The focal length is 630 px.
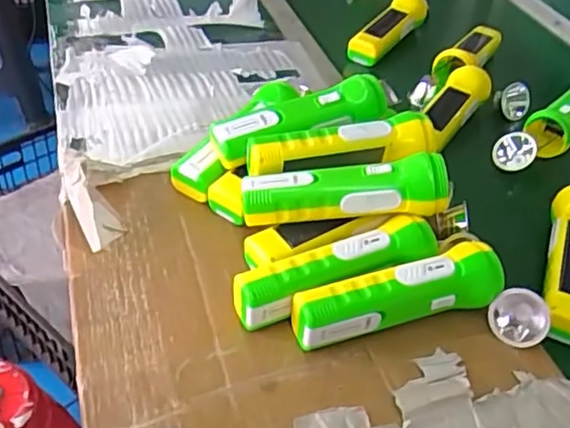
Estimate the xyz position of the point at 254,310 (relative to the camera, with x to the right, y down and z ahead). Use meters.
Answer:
(-0.021, 0.067, 0.438)

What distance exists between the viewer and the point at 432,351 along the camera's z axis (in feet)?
1.473

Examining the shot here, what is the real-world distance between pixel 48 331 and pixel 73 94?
522mm

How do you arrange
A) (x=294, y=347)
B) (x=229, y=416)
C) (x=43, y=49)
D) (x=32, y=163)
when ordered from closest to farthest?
(x=229, y=416) < (x=294, y=347) < (x=32, y=163) < (x=43, y=49)

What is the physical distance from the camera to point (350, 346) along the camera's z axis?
1.479 ft

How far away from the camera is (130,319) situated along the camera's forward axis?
1.502 feet

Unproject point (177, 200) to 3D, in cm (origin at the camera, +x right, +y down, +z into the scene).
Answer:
(-9.4, -1.2, 55.2)

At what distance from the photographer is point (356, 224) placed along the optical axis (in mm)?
491

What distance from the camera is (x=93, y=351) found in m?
0.434

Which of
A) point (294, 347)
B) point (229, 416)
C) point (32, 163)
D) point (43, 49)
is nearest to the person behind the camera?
point (229, 416)

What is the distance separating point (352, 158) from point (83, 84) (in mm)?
314

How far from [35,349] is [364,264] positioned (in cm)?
83.2

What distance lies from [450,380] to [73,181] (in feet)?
1.062

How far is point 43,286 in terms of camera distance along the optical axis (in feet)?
3.639

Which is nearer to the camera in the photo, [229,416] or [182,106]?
[229,416]

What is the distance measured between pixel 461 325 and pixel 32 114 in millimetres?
1526

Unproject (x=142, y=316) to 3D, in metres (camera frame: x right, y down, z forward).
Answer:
(-0.104, 0.075, 0.459)

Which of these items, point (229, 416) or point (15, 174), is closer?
point (229, 416)

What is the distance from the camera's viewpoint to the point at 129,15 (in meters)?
0.762

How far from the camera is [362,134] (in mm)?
515

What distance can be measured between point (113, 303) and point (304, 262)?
145mm

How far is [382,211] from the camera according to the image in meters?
0.481
